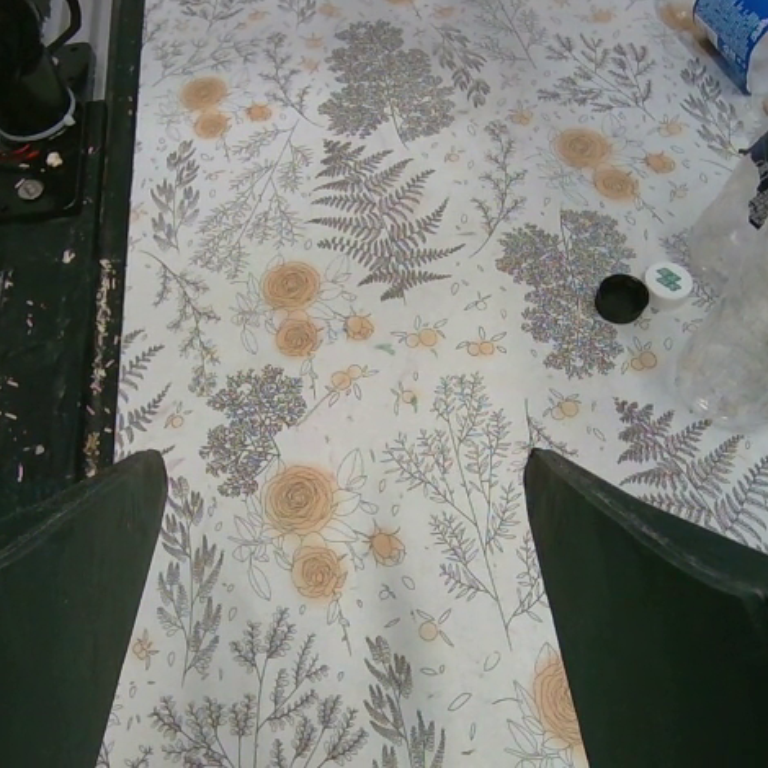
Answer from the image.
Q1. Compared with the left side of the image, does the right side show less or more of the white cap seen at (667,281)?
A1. more

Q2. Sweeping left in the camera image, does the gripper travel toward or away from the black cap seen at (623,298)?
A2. away from

